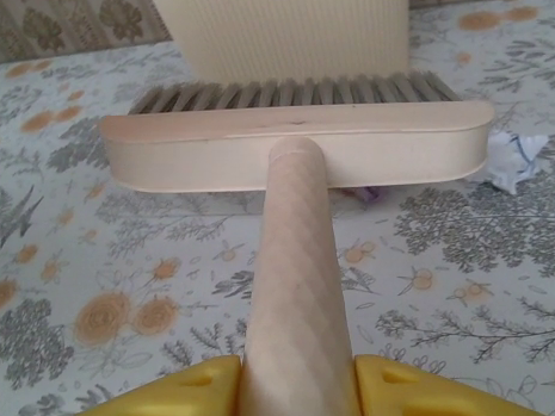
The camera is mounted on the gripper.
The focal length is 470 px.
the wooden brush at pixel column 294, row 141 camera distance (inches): 6.5
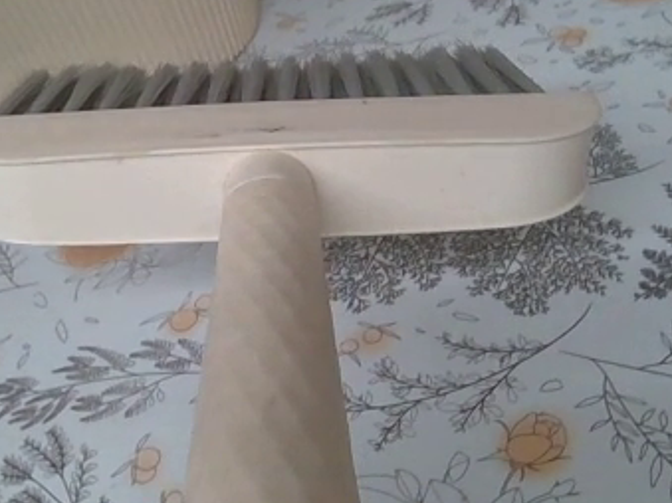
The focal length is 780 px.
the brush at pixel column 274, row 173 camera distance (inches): 6.3
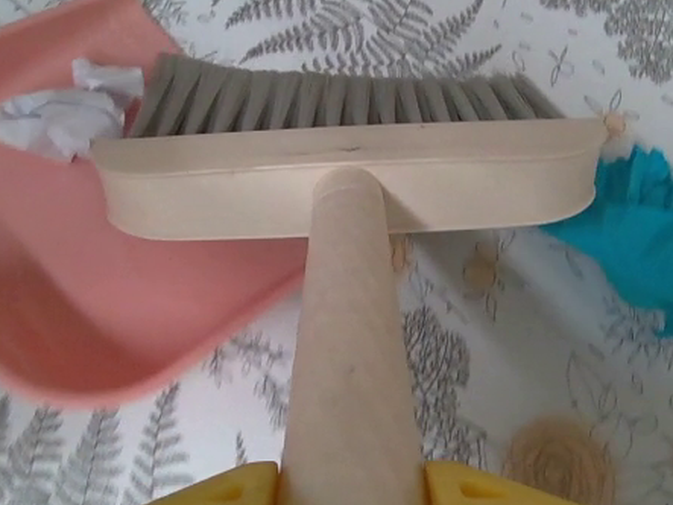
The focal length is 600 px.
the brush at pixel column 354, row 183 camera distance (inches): 6.5
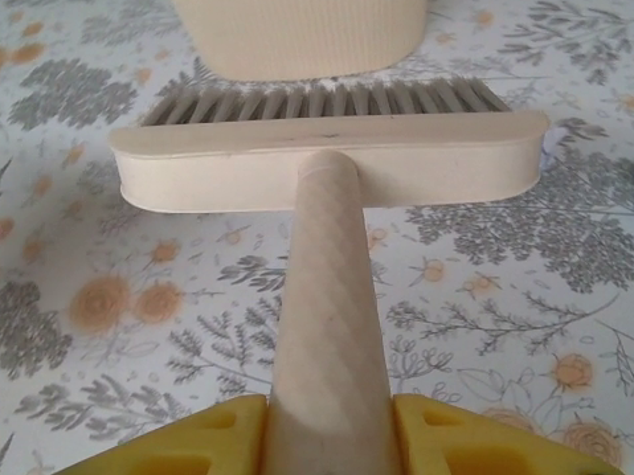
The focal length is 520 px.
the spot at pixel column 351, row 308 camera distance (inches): 4.1
